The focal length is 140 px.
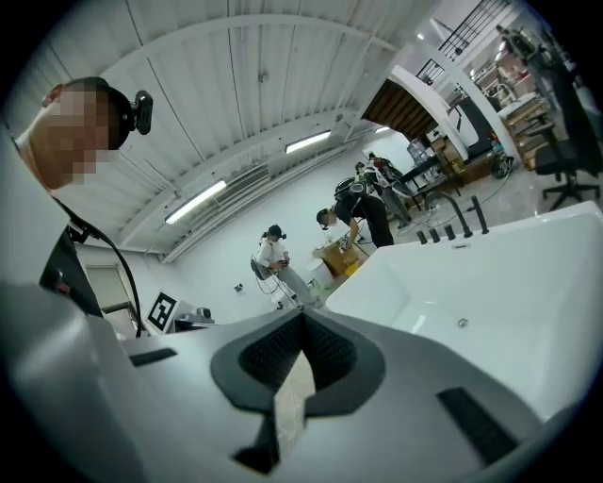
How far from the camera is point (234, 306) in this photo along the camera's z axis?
2789 millimetres

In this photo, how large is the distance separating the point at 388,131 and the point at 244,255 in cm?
628.8

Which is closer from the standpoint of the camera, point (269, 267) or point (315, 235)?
point (269, 267)

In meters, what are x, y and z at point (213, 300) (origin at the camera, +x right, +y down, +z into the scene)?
(-1.952, 1.372, 2.704)

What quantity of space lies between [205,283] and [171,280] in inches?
28.74

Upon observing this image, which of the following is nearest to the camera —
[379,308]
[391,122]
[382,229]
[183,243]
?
[379,308]

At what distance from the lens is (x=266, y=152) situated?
239.7cm

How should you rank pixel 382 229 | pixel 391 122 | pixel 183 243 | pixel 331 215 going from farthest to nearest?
pixel 391 122, pixel 183 243, pixel 331 215, pixel 382 229

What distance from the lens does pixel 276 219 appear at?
328.8cm

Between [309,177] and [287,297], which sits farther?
[309,177]

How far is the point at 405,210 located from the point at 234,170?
10.609 ft

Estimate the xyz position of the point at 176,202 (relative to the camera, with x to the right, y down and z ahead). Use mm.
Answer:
(-2010, -574, 1819)

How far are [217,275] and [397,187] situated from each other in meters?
4.102

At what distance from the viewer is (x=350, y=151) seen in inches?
158.27

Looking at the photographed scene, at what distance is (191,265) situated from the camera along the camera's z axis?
106.69 inches

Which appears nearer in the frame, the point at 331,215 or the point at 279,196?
the point at 331,215

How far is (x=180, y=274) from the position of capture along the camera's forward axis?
8.561 ft

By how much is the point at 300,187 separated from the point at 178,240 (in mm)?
3182

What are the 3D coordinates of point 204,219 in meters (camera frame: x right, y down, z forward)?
(-1.944, -0.377, 2.526)

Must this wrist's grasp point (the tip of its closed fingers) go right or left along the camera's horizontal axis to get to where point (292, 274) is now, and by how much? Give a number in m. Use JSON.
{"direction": "left", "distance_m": 0.133}

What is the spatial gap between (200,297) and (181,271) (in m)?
0.743

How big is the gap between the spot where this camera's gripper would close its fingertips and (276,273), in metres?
1.969

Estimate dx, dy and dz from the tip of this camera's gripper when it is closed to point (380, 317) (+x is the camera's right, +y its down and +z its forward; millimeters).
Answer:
(585, 534, 794)

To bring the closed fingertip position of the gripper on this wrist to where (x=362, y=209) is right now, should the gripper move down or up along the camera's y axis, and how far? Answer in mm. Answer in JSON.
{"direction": "up", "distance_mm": 380}

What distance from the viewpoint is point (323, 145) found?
337.0 centimetres

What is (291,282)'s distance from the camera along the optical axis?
204.7cm

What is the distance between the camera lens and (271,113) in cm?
164.7
